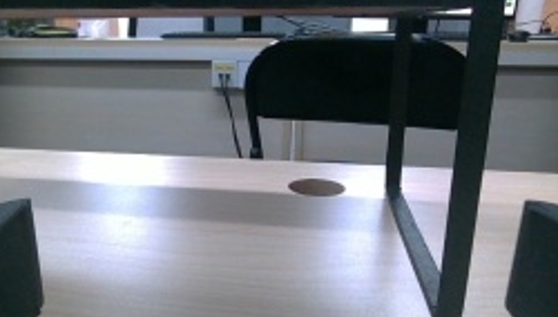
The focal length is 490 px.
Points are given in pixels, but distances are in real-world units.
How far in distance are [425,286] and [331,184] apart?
0.646ft

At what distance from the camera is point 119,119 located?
151.7 centimetres

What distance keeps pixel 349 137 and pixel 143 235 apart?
3.566 feet

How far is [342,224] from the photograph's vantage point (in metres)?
0.347

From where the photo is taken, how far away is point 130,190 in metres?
0.406

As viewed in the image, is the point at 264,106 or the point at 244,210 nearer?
the point at 244,210

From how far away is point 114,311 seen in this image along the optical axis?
0.731 ft

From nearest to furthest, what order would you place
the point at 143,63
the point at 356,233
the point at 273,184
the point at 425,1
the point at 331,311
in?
the point at 425,1 < the point at 331,311 < the point at 356,233 < the point at 273,184 < the point at 143,63

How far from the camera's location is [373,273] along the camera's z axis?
27.4cm

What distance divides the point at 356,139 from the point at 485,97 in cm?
117.8

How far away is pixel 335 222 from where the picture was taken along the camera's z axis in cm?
34.9

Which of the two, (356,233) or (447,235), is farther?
(356,233)

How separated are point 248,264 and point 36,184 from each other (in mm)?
244

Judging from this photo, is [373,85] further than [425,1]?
Yes

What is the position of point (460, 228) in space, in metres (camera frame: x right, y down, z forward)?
(0.072, 0.029, 0.202)

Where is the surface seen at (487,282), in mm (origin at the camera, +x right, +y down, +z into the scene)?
(111, 67, 268)

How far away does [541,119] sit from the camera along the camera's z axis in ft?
4.678

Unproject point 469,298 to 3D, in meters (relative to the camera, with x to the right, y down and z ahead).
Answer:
(0.095, 0.070, 0.251)

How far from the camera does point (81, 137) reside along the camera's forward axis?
1.544m

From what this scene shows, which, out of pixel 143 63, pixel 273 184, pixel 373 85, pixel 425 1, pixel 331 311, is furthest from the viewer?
pixel 143 63

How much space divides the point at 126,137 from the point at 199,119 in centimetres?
25.2

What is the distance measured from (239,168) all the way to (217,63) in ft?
3.356

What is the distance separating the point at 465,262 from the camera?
0.682ft
